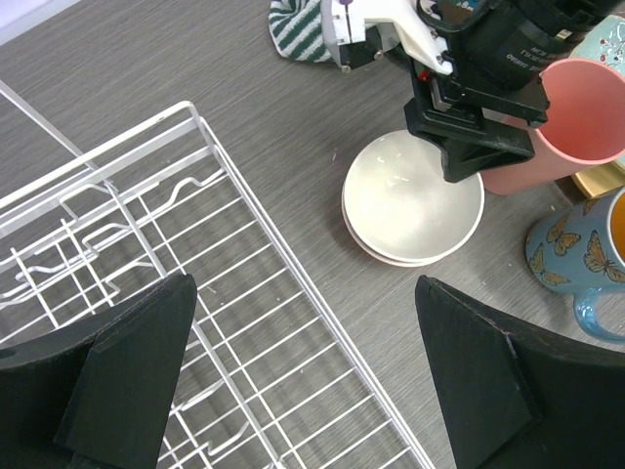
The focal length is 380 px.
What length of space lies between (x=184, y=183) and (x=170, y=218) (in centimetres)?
4.5

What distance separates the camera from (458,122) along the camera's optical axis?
9.24 inches

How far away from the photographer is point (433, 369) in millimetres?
131

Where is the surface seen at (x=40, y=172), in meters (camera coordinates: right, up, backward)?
(-0.289, 0.068, -0.401)

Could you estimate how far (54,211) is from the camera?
1.269ft

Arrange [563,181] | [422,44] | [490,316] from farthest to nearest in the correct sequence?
[563,181] → [422,44] → [490,316]

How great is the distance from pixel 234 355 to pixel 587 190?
0.384 meters

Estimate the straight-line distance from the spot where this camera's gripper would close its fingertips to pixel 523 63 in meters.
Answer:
0.181

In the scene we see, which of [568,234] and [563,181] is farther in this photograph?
[563,181]

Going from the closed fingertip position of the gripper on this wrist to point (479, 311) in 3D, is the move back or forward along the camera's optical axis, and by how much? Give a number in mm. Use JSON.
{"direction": "back", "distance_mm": 46}

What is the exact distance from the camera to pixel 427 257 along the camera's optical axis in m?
0.316

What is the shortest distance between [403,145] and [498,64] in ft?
0.412

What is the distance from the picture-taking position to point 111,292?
0.375 meters

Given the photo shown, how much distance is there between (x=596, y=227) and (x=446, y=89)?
0.179 m

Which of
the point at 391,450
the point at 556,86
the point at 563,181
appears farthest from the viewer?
the point at 563,181

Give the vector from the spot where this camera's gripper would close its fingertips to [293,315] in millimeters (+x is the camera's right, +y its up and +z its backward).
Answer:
(-16, -59, -230)

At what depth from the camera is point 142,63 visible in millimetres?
427

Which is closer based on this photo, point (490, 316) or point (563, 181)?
point (490, 316)

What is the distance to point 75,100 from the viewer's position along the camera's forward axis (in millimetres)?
417

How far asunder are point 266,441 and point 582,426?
12.43 inches

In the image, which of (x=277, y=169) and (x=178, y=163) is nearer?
(x=178, y=163)

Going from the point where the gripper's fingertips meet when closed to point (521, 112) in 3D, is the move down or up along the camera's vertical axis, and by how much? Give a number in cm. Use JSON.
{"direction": "up", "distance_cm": 9.7}

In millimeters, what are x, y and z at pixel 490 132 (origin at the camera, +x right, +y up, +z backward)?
(114, 67, -246)

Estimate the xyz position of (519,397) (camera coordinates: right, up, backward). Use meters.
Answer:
(0.042, -0.033, -0.078)

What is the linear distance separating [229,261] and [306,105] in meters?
0.190

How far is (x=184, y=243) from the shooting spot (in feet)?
1.277

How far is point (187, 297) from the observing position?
0.456 ft
